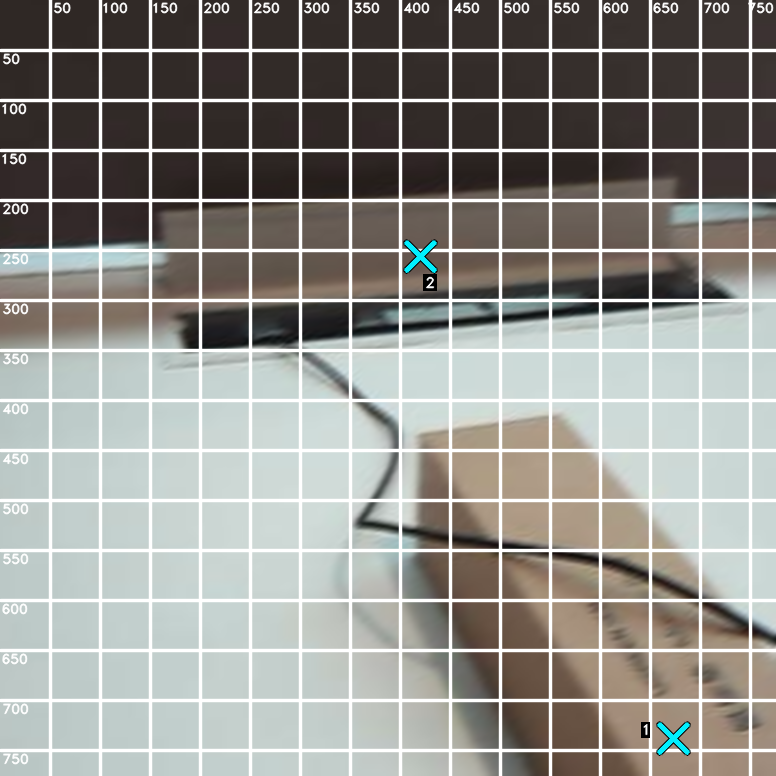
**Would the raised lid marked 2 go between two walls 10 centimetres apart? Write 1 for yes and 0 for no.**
1

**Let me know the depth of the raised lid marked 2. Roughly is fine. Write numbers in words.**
Seventy-eight centimetres

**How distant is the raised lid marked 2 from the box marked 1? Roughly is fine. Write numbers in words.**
Fifty-two centimetres

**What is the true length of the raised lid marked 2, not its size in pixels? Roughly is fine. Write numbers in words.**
Thirty-seven centimetres

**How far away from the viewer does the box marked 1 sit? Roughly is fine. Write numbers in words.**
Thirty-two centimetres

